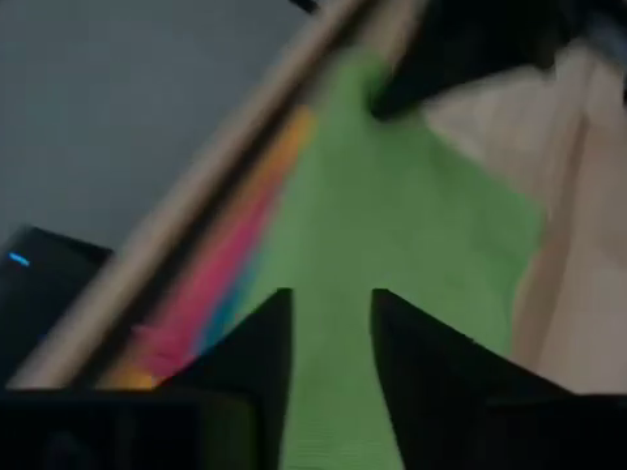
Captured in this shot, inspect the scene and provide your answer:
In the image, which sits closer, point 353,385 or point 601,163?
point 353,385

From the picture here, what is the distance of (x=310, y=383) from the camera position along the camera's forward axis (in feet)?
0.60

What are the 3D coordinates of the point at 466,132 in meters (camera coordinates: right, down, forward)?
(0.144, -0.097, 0.404)

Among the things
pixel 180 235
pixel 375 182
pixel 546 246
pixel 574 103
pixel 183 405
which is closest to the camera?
pixel 183 405

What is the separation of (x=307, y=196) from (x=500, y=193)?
4.80 inches

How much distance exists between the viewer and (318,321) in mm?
193

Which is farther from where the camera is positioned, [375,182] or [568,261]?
[568,261]

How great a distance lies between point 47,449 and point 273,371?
0.04 m

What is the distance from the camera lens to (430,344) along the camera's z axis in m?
0.07

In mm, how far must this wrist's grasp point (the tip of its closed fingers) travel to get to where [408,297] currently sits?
121

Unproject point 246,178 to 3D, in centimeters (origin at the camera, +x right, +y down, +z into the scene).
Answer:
(-5.1, -4.2, 31.5)

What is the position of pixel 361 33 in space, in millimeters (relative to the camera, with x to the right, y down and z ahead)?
(45, -193, 407)

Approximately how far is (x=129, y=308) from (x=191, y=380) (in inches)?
8.71

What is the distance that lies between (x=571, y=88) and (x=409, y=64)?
0.37 m

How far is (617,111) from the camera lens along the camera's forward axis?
0.47 meters

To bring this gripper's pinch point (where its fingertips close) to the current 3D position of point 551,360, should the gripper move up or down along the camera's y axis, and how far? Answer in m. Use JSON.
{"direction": "down", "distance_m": 0.081}

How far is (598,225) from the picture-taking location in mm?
407

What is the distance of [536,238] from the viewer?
247 millimetres

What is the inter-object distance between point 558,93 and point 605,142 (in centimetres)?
7.1

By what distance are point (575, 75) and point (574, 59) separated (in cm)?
2.3

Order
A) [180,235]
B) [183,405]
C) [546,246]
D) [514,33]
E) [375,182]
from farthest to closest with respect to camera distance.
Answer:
[546,246]
[180,235]
[375,182]
[514,33]
[183,405]

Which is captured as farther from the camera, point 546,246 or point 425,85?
point 546,246

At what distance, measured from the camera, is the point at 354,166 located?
0.21m

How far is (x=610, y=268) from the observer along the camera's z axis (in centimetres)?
39.1

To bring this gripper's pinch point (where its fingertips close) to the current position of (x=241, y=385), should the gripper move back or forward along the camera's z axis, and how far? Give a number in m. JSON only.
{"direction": "back", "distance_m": 0.052}

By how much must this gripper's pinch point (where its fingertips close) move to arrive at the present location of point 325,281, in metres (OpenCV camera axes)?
(-0.001, 0.002, 0.090)

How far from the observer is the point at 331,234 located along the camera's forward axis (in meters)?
0.20
